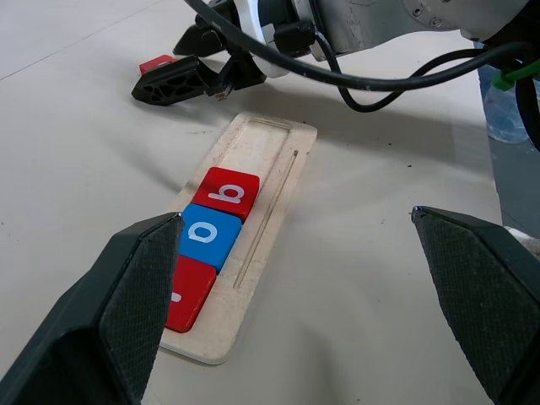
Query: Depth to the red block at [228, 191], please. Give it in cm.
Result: 18.6 cm
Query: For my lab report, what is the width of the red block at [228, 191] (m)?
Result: 0.032 m
